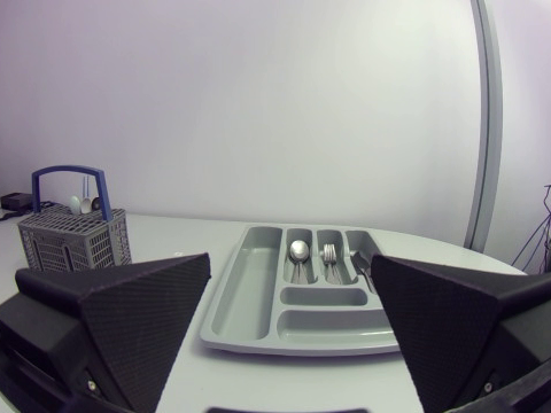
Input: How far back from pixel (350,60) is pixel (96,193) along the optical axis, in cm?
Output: 14.1 cm
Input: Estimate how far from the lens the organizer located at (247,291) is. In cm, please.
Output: 42.9 cm
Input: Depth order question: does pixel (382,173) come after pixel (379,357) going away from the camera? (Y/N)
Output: Y
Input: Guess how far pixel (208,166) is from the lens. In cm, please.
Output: 79.3 cm
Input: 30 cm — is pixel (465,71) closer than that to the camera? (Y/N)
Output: N
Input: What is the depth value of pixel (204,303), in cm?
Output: 39.0 cm
